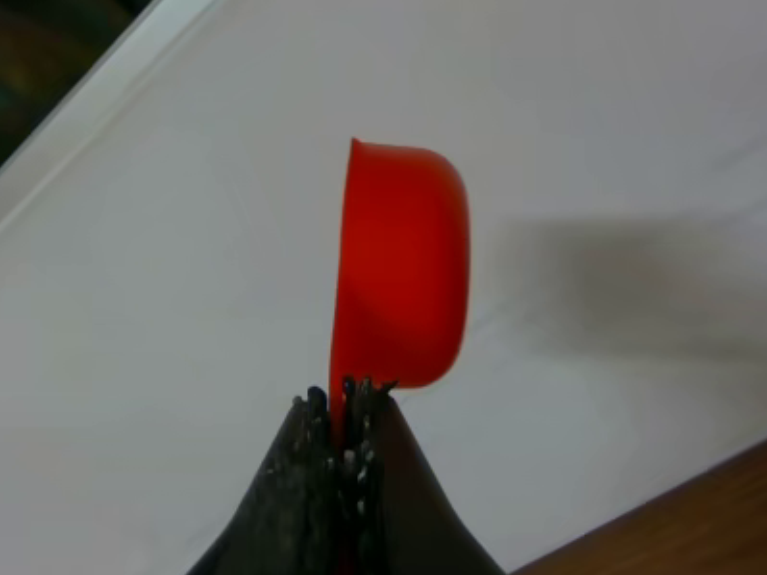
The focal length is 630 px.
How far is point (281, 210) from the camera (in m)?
0.305
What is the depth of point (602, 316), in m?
0.312
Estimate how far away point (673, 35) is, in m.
0.261
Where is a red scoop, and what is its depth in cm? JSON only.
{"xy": [404, 252], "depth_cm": 10.7}
